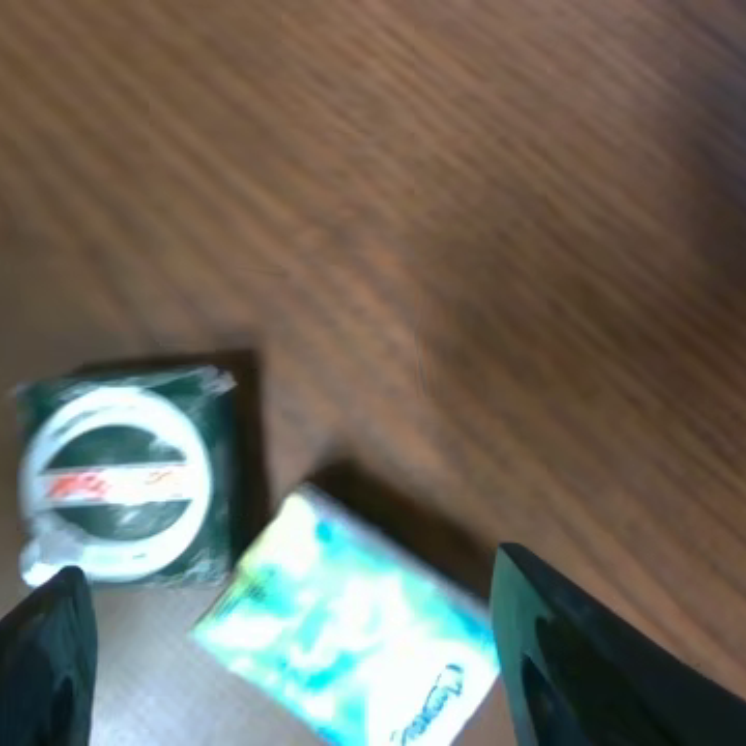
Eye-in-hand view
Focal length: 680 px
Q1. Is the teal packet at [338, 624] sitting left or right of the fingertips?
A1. right

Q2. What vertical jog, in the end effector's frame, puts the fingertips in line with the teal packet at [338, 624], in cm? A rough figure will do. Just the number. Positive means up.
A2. -7

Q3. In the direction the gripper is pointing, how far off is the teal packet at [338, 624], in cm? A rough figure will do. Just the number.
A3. 6

